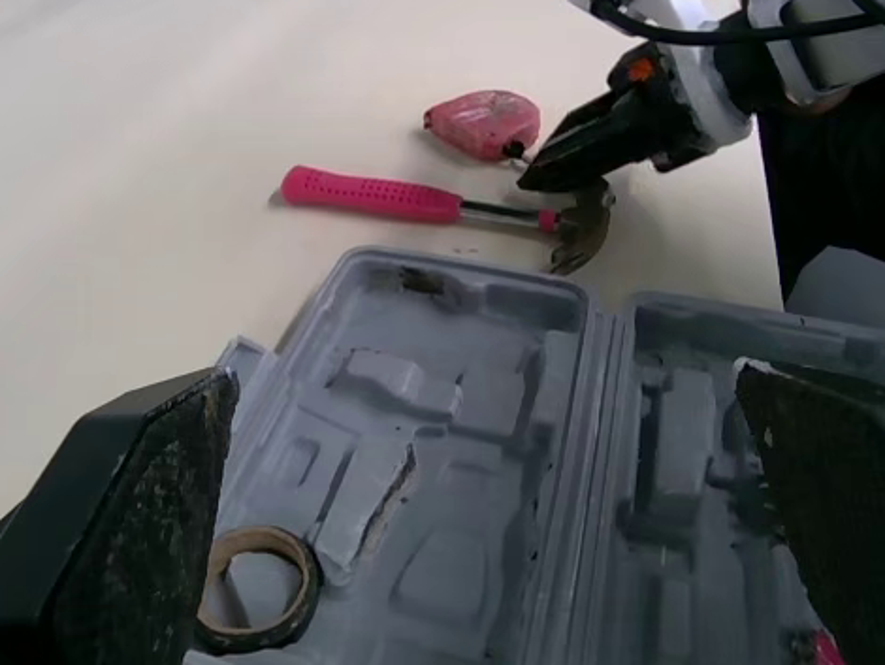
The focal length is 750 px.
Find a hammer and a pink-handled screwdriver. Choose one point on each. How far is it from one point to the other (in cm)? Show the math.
Hammer: pixel (579, 225), depth ≈ 37.4 cm
Pink-handled screwdriver: pixel (400, 200), depth ≈ 39.9 cm
Difference in the image plane ≈ 9.2 cm
Depth difference = 39.9 − 37.4 = 2.5 cm
Straight-line distance = √(difference in the image plane² + depth difference²) = √(9.2² + 2.5²) = 9.5 cm
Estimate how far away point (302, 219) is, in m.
0.405
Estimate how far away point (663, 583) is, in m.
0.235
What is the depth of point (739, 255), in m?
0.364
